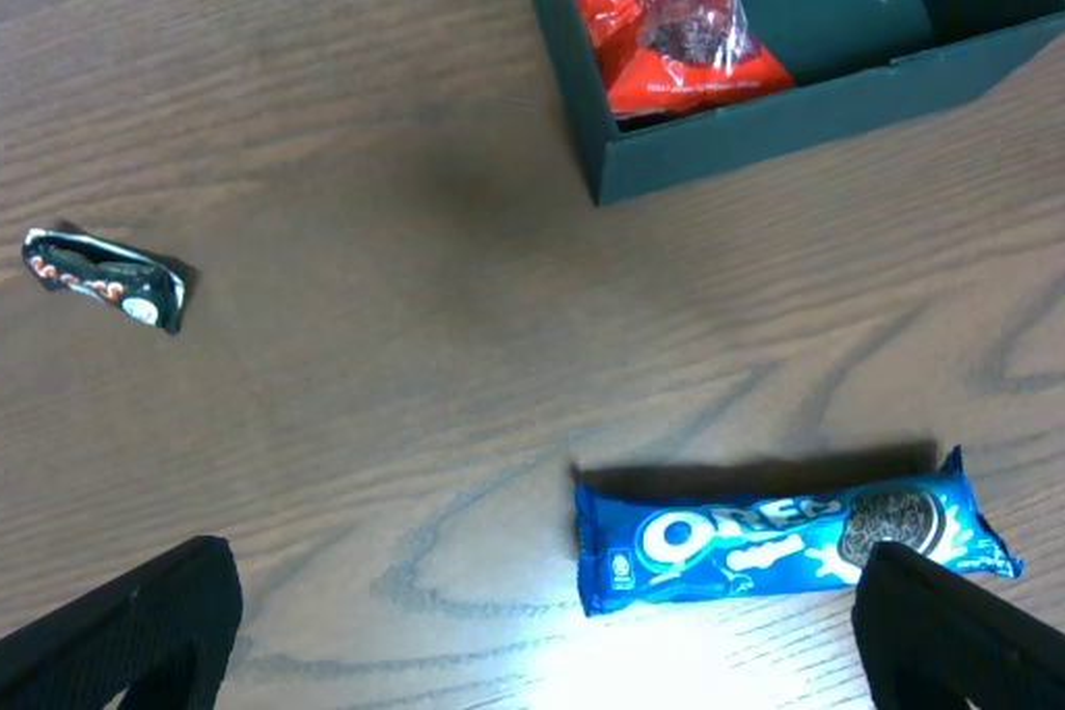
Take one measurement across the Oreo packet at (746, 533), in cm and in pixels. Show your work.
Real size ≈ 16.5 cm
Opposite edges: (583, 549), (978, 512)
Apparent size = sqrt((978 - 583)^2 + (549 - 512)^2) = 397 px
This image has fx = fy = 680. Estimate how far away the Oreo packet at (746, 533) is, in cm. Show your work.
Depth = focal length * real size / apparent size = 680 * 16.5 / 397 = 28.3 cm
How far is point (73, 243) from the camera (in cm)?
33.5
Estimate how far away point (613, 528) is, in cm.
29.0
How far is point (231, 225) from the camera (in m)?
0.347
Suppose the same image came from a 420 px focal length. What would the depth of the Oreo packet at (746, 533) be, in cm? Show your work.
Depth = focal length * real size / apparent size = 420 * 16.5 / 397 = 17.5 cm
